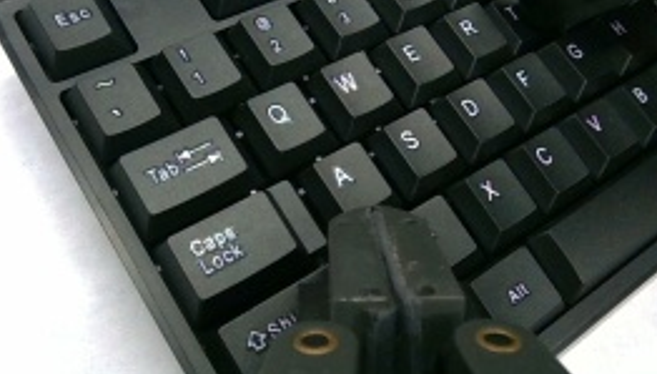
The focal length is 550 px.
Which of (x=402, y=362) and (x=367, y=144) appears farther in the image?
(x=367, y=144)

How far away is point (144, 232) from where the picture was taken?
10.5cm

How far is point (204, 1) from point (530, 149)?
0.084 metres

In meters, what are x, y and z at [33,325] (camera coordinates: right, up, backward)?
(-0.060, -0.028, -0.109)

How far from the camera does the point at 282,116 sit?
0.385ft

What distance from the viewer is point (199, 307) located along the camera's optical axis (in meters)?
0.099

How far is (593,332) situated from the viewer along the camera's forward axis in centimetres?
13.4

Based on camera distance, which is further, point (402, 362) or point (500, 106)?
point (500, 106)

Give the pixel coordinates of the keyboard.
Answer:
(450, 104)

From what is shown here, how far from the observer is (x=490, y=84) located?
0.452ft

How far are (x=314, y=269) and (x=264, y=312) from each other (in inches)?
0.61

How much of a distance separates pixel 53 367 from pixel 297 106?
0.073 m

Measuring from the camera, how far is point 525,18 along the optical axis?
14.5 cm

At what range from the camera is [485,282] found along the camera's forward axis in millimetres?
113

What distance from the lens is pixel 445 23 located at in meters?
0.138

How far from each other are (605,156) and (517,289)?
0.044 m

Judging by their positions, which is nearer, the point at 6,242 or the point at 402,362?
the point at 402,362

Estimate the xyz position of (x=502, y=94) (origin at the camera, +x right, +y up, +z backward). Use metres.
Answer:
(0.043, 0.023, -0.136)
